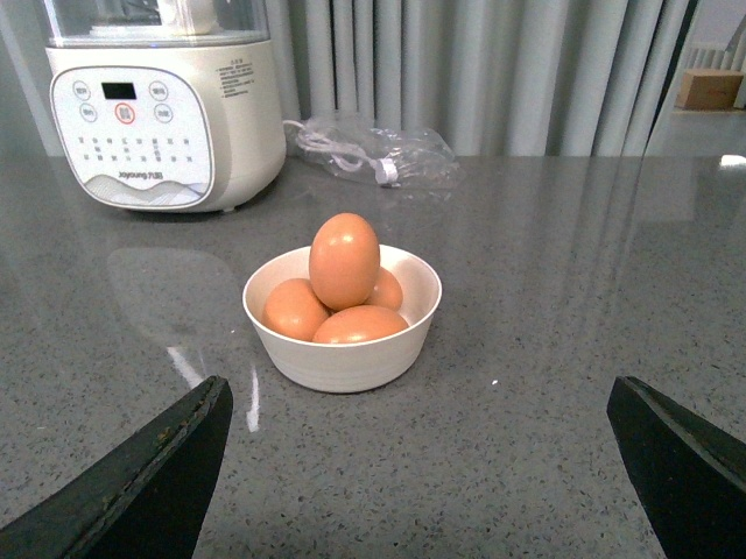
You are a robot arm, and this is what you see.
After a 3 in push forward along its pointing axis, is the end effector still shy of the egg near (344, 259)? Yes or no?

yes

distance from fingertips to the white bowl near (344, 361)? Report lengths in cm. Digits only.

14

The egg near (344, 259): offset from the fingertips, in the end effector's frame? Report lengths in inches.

left: 1, then down: 2, then forward: 6

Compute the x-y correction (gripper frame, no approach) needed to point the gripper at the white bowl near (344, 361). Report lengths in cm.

left: 2, then down: 8

